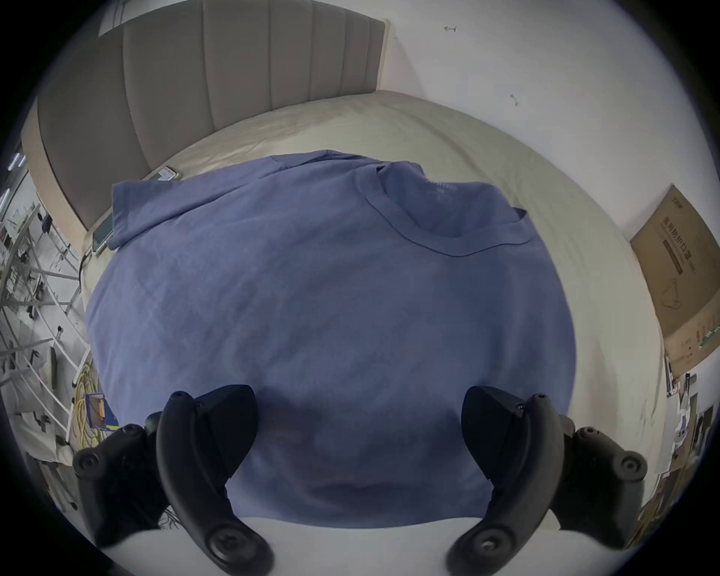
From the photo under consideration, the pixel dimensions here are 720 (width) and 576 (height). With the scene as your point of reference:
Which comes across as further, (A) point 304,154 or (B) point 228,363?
(A) point 304,154

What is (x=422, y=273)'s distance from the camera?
0.548 ft

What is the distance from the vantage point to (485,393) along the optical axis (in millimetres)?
93

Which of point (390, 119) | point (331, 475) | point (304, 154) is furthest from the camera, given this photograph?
point (390, 119)

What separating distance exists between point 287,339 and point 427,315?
10.0 cm

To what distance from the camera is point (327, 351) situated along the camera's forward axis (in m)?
0.133

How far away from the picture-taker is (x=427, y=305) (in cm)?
15.5

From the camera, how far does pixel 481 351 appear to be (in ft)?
0.458

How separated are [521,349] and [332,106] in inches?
23.25

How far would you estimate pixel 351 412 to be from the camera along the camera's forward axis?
116mm

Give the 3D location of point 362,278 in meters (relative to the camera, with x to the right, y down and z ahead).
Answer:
(0.002, -0.008, 0.160)

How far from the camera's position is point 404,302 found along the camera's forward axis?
15.5 cm

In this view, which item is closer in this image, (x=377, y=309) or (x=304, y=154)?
(x=377, y=309)

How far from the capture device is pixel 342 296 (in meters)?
0.152

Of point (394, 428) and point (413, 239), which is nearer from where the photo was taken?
point (394, 428)

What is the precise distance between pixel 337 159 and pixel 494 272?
196mm

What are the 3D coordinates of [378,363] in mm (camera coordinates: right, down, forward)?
(12, 47, 129)

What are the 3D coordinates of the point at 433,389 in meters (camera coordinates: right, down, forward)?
(0.049, 0.067, 0.126)

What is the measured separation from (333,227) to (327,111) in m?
0.374

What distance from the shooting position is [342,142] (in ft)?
0.834

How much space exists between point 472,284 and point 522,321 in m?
0.058

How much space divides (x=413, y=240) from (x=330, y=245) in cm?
7.3

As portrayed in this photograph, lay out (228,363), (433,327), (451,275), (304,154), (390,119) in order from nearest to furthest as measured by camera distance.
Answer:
1. (228,363)
2. (433,327)
3. (451,275)
4. (304,154)
5. (390,119)
